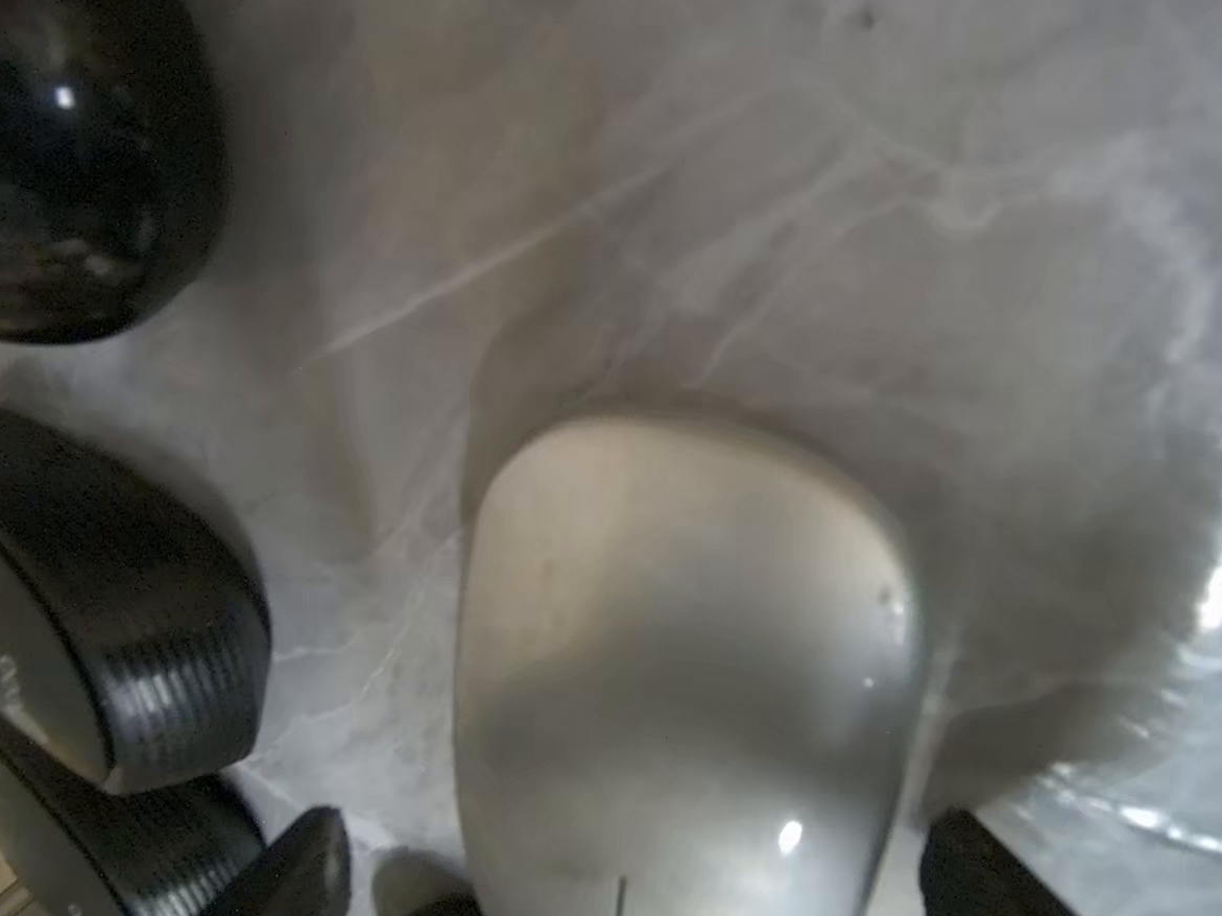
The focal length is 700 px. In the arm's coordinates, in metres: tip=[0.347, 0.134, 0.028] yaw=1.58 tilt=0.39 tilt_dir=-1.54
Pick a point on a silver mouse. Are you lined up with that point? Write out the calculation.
Silver mouse: at (674, 691)
Spot straight below the gripper: (634, 849)
Gap right in the image ≈ 0.003 m
Gap up in the image ≈ 0.027 m
Image right, in the arm's axes = (cos(yaw), sin(yaw)) = (cos(1.58), sin(1.58)) = (-0.009, 1.000)
Image up, in the arm's axes = (-sin(yaw), cos(yaw)) = (-1.000, -0.009)
Move = gap right * image right + gap up * image up = 0.003 * (-0.009, 1.000) + 0.027 * (-1.000, -0.009) = (-0.027, 0.003) m
Goal = tip + move = (0.347, 0.134) + (-0.027, 0.003) = (0.320, 0.137) m
Distance to move = sqrt((-0.027)^2 + 0.003^2) = 0.027 m
Lined up (within 0.02 m)? 0.027 >= 0.02, so no
